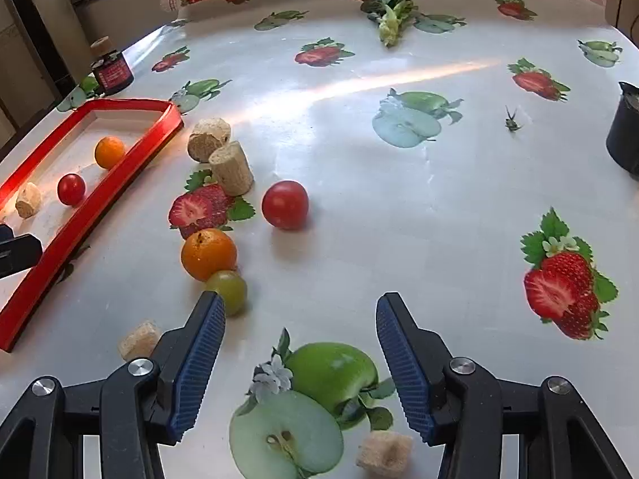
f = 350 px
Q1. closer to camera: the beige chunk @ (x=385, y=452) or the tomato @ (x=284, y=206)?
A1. beige chunk

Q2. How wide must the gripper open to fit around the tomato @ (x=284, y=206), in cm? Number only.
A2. 3.0

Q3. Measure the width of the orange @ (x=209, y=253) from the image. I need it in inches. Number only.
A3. 1.4

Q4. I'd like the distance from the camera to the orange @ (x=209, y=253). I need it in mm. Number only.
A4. 205

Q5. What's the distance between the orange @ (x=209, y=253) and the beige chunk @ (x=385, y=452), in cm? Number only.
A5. 14.7

